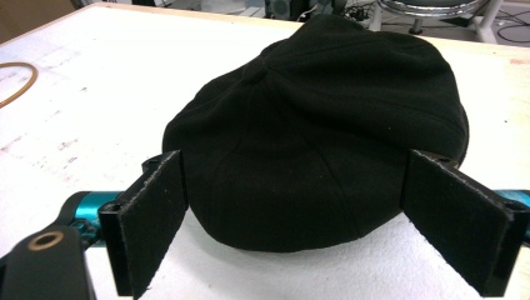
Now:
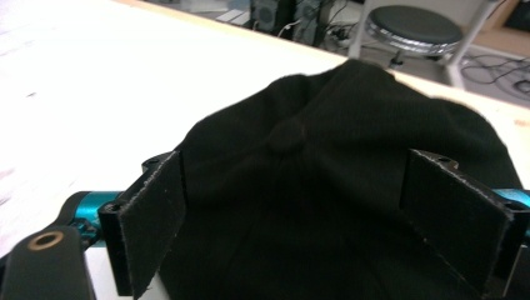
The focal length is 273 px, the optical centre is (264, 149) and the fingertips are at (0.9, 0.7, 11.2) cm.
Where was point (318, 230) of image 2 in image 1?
[284, 136]
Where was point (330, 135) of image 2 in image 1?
[286, 65]
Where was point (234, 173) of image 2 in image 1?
[222, 104]
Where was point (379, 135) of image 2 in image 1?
[324, 60]
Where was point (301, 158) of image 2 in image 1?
[264, 82]
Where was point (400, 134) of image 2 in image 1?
[343, 57]
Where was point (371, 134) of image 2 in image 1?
[318, 60]
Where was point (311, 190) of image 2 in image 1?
[275, 106]
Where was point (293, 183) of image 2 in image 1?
[261, 102]
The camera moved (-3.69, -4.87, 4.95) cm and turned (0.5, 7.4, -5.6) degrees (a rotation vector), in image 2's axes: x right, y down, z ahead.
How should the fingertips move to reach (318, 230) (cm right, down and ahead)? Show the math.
Match in image 1: (284, 136)
Lens distortion: small
Corrected for the turn = (284, 136) rotated by (-0.5, -7.4, 5.6) degrees = (250, 139)
Disparity in y = 139 - 230 = -91 px
Pixels from centre = 139 - 149 = -10 px
Depth = (focal length · move down - pixels from centre · move ahead) / disparity = (273 · (-4.87) - (-10) · 4.95) / (-91) = (-1329.51 - (-49.5)) / (-91) = -1280.01 / (-91) = 14.1 cm
Right of the camera = (x - centre x) · depth / focal length = (318 - 264) · 14.1 / 273 = 2.8 cm
Down from the camera = (y - centre y) · depth / focal length = (230 - 149) · 14.1 / 273 = 4.2 cm
From the fingertips = (right, down, depth) - fingertips = (2.8, 4.2, 14.1) - (0.9, 0.7, 11.2) = (1.9, 3.5, 2.9) cm
Between the fingers? no
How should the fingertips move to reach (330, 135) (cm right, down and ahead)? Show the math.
Match in image 1: (286, 65)
Lens distortion: small
Corrected for the turn = (286, 65) rotated by (-0.5, -7.4, 5.6) degrees = (259, 69)
Disparity in x = 259 - 330 = -71 px
Pixels from centre = 259 - 264 = -5 px
Depth = (focal length · move right - pixels from centre · move ahead) / disparity = (273 · (-3.69) - (-5) · 4.95) / (-71) = (-1007.37 - (-24.75)) / (-71) = -982.62 / (-71) = 13.8 cm
Right of the camera = (x - centre x) · depth / focal length = (330 - 264) · 13.8 / 273 = 3.3 cm
Down from the camera = (y - centre y) · depth / focal length = (135 - 149) · 13.8 / 273 = -0.7 cm
From the fingertips = (right, down, depth) - fingertips = (3.3, -0.7, 13.8) - (0.9, 0.7, 11.2) = (2.4, -1.4, 2.6) cm
Between the fingers? no
